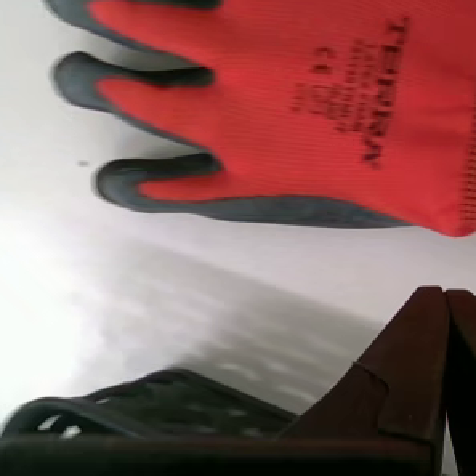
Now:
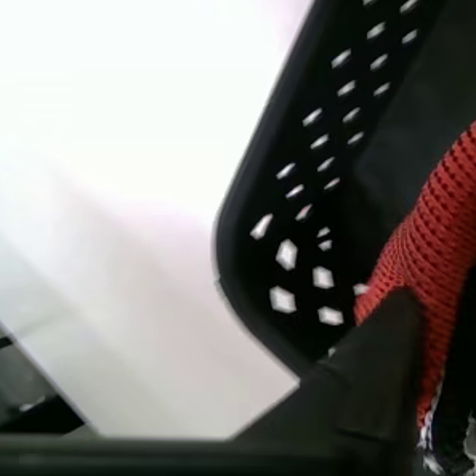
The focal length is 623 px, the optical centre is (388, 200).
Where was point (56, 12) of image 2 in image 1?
out of view
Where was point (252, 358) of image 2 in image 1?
out of view
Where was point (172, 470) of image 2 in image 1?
on the gripper
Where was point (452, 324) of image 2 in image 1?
on the gripper
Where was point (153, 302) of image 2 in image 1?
out of view
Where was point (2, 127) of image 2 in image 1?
out of view
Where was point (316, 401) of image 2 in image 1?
on the gripper
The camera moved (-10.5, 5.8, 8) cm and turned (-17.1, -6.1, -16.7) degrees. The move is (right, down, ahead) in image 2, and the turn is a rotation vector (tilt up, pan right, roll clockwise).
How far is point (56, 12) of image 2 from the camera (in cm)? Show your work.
In image 1: out of view, so can't triangulate
Depth: about 27.1 cm
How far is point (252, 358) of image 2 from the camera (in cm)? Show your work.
In image 1: out of view, so can't triangulate
Depth: about 26.6 cm
